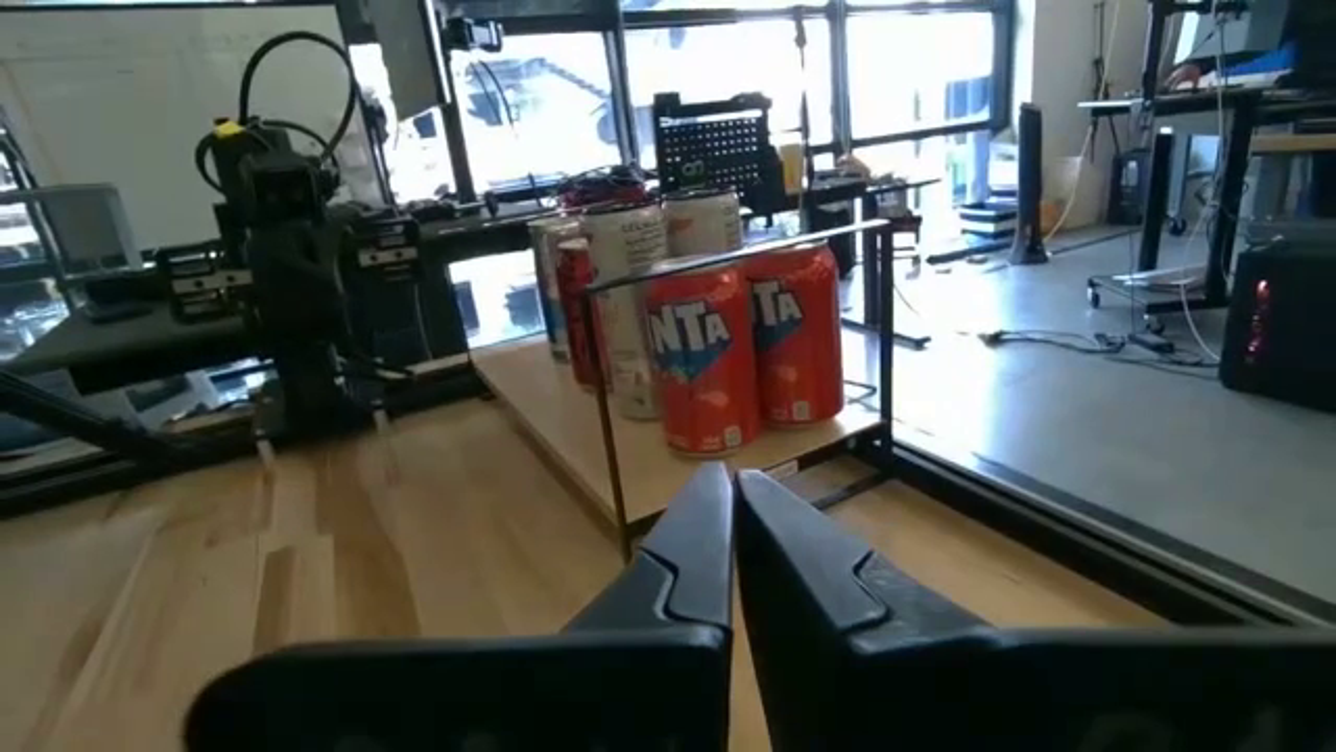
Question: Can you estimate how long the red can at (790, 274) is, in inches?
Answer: 4.5

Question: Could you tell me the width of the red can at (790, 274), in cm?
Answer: 5.7

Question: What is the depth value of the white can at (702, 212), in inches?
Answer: 19.0

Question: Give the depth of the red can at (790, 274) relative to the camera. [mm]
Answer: 418

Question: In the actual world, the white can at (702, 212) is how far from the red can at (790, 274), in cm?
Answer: 9.9

